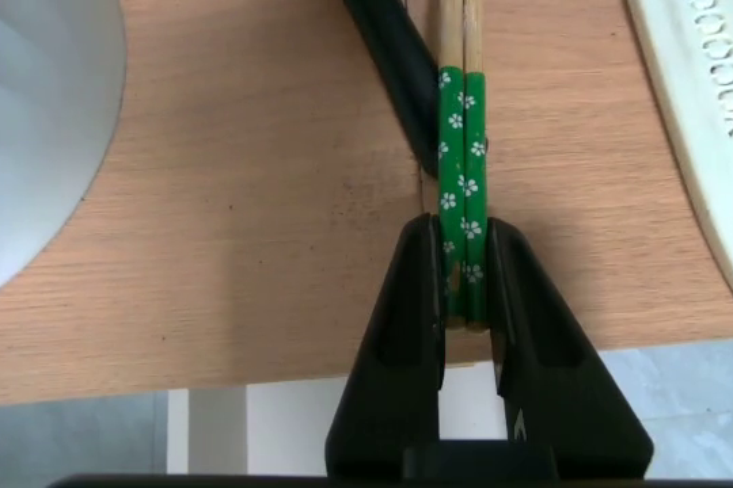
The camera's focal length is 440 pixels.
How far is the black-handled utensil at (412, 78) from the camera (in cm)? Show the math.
Real size ≈ 1.7 cm
Opposite edges: (385, 91), (436, 68)
Apparent size = √((436 − 385)² + (91 − 68)²) = 56 px
Distance from the camera = focal length × real size / apparent size = 440 × 1.7 / 56 = 13.4 cm
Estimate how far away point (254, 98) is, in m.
0.14
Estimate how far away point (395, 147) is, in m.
0.14
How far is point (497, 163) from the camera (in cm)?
13.6
